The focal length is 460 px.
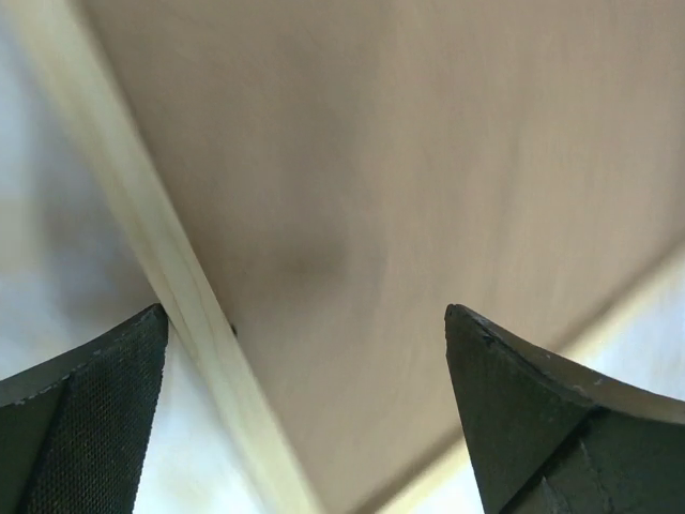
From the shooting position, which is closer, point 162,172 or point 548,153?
point 162,172

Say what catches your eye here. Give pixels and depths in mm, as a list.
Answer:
- board (447, 161): 201 mm
- rail (169, 268): 146 mm

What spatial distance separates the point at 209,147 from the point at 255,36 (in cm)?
3.8

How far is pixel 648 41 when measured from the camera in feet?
0.841

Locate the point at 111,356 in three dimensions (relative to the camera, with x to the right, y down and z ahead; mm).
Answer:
(-51, 22, 99)

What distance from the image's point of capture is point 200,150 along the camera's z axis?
0.474 ft

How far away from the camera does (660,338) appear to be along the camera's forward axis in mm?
351

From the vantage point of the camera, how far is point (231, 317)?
0.162 m

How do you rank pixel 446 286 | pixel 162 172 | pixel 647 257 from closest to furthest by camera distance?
pixel 162 172 < pixel 446 286 < pixel 647 257

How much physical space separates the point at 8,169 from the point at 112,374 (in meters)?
0.065

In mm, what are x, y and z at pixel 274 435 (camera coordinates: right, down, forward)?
(-27, 71, 183)

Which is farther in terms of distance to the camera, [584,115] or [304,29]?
[584,115]

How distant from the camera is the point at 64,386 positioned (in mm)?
80

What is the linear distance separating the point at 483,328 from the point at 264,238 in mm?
79

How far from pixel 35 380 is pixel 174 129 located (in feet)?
0.278

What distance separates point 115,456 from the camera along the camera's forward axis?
101 mm

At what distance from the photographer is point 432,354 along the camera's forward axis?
0.223 meters

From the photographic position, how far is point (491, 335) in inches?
4.58
